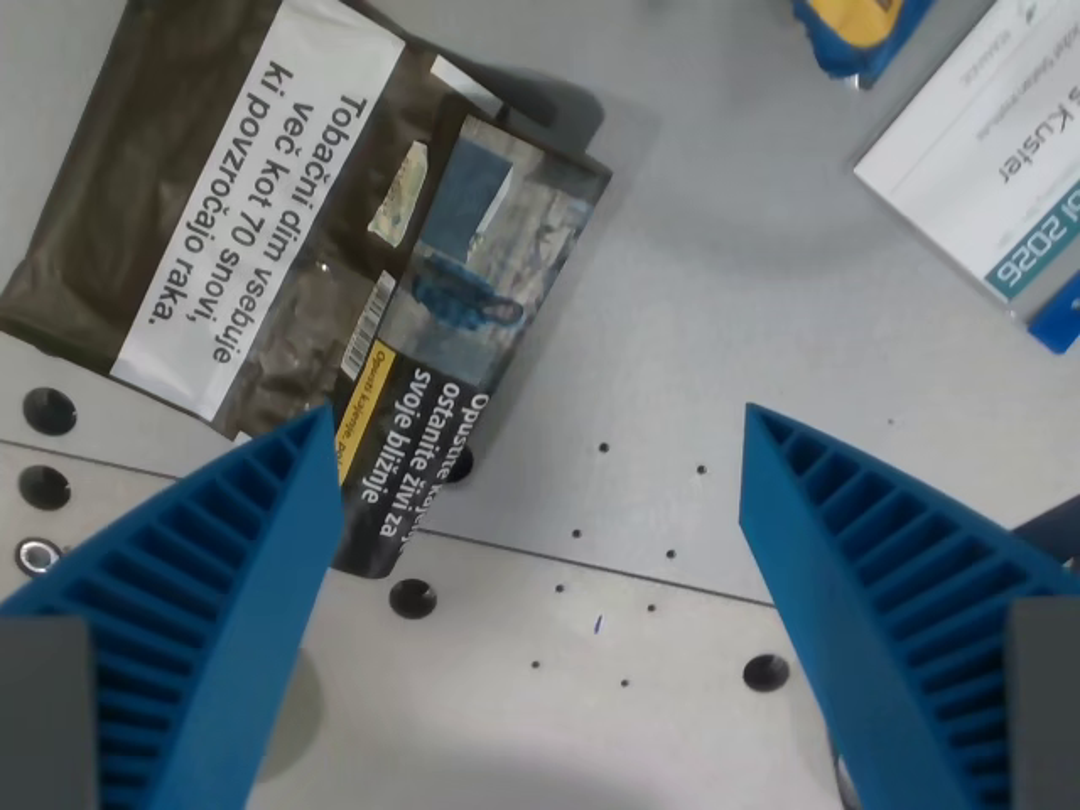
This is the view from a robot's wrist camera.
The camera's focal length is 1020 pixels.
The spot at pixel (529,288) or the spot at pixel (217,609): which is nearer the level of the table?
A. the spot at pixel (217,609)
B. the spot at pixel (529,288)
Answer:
B
